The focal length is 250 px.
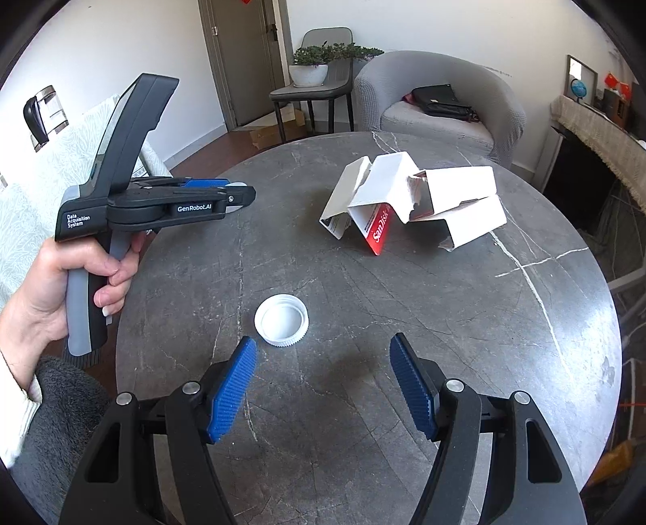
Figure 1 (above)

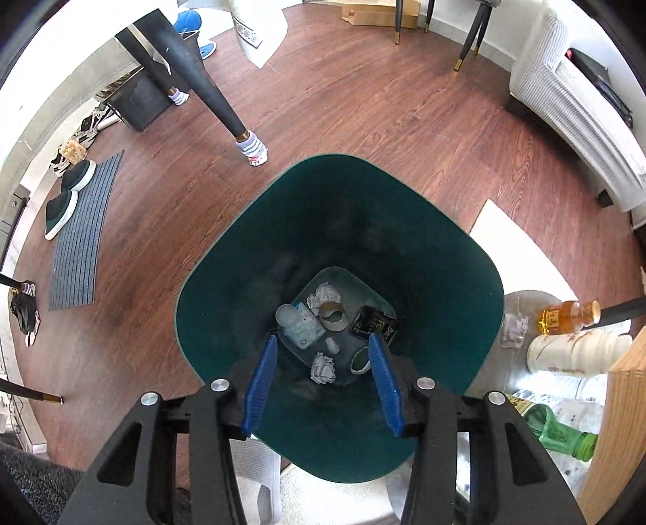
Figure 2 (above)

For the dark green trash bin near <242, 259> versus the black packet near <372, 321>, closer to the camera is the dark green trash bin.
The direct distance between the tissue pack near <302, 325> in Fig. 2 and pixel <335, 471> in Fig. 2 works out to 28.7 centimeters.
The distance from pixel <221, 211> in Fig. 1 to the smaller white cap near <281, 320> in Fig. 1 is 8.7 centimeters.
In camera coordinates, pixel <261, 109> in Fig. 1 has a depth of 218.6 centimeters.
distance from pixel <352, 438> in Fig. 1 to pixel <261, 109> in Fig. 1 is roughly 284.7 centimeters
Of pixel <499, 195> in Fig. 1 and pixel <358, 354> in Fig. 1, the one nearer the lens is pixel <358, 354> in Fig. 1.
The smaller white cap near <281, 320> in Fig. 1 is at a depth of 14.8 centimeters.
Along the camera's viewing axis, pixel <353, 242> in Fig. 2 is 34.7 centimeters out.
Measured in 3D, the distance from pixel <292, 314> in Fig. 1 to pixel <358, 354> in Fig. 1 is 4.7 centimeters.
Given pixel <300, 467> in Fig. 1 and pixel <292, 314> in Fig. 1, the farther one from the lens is pixel <292, 314> in Fig. 1.
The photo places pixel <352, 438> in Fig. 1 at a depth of 10.3 centimeters.
